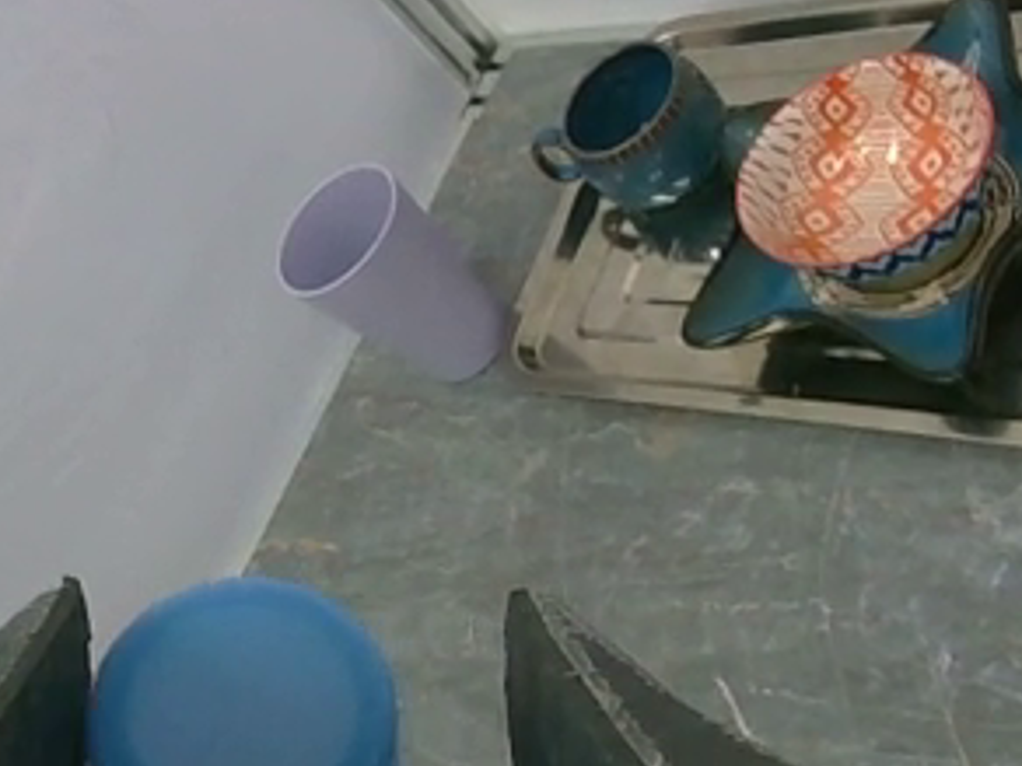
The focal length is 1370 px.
If a horizontal line swept down the image from its top edge, which would it touch first, the lilac cup or the round blue cap at pixel (246, 708)?

the lilac cup

Does the lilac cup need a bigger clear spot on the shelf than the round blue cap at pixel (246, 708) before the robot sets it down?

yes

With +z pointing forward from the camera, does the round blue cap at pixel (246, 708) have the lesser z coordinate compared with the lilac cup?

yes

Would the lilac cup fit inside a box that only just holds the round blue cap at pixel (246, 708)?

no

Treating the image as a 2D array with row 0 at the bottom, is the round blue cap at pixel (246, 708) in a higher-numbered row than the lilac cup?

no

